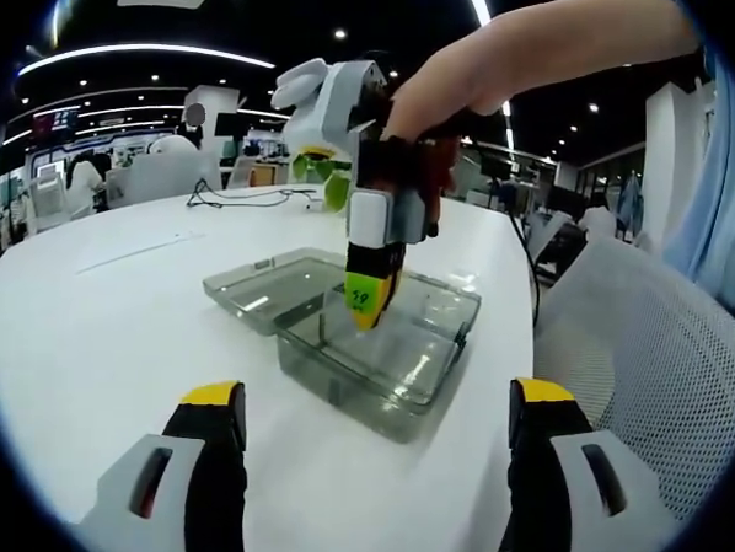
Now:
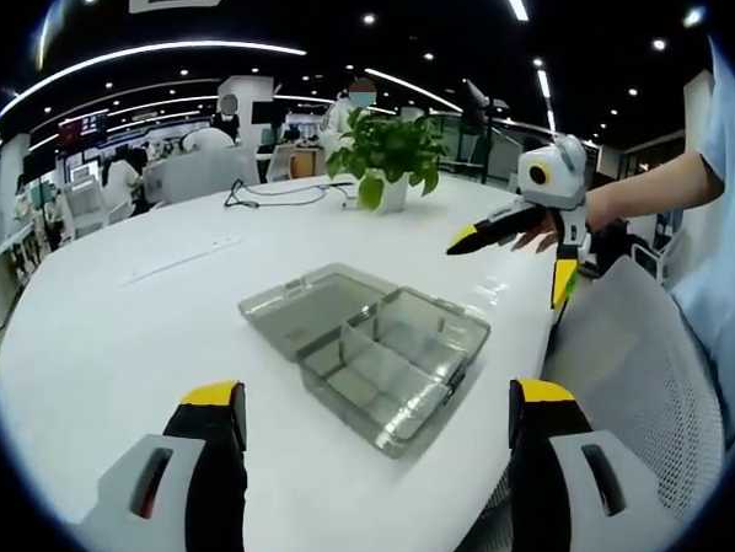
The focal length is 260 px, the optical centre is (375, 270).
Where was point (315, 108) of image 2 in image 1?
[276, 125]
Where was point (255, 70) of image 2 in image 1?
[222, 81]
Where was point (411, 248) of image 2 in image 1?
hidden
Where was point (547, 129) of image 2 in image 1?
[505, 147]
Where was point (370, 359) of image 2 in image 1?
[355, 337]
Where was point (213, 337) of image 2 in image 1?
[172, 319]
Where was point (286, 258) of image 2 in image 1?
[253, 248]
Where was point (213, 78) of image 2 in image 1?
[181, 86]
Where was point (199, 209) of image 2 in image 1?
[161, 208]
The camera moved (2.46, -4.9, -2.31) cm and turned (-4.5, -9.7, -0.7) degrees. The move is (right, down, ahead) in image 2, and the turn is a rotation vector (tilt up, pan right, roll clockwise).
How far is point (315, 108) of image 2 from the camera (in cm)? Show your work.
In image 1: (276, 125)
Lens distortion: too large to triangulate
Estimated depth ≈ 459.0 cm
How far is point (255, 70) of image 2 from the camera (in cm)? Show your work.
In image 1: (222, 81)
Lens distortion: too large to triangulate
Estimated depth ≈ 349.1 cm
